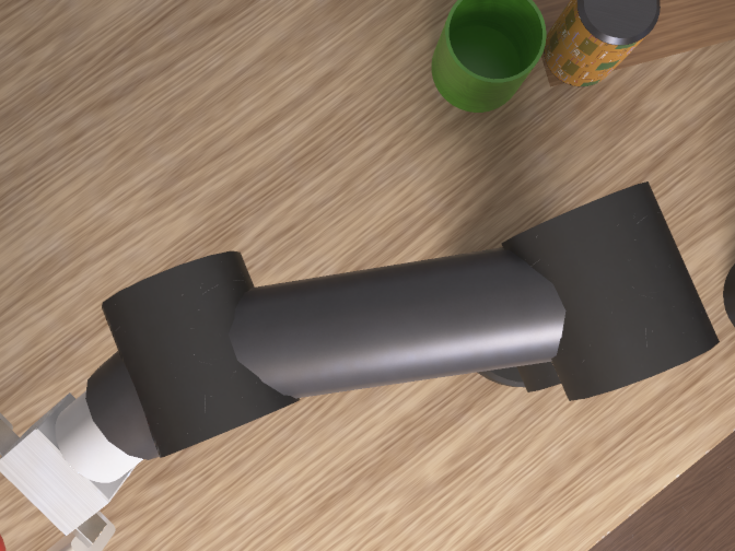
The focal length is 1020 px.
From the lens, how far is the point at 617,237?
56.4 centimetres

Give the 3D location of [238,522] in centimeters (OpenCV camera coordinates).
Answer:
(-10.9, 21.0, 86.6)

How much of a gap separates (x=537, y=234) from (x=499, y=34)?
0.397m

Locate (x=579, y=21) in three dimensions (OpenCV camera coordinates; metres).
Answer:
(0.167, -0.201, 0.812)

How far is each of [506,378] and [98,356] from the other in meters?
0.349

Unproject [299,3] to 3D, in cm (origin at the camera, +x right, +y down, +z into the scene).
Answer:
(-6.1, -24.4, 91.7)

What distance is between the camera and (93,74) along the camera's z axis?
899 mm

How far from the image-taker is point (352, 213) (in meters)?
0.900

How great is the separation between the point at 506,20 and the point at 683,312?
40.7 cm

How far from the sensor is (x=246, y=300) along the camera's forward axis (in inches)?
23.98

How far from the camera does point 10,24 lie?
89.9 cm

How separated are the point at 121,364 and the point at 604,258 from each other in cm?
29.4

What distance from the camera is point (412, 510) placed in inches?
34.50

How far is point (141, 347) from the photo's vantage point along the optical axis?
0.594 m

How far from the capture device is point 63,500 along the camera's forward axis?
2.195ft

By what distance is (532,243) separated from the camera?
57.9 cm

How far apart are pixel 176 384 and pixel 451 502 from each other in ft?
1.206

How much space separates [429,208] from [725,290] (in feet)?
0.885
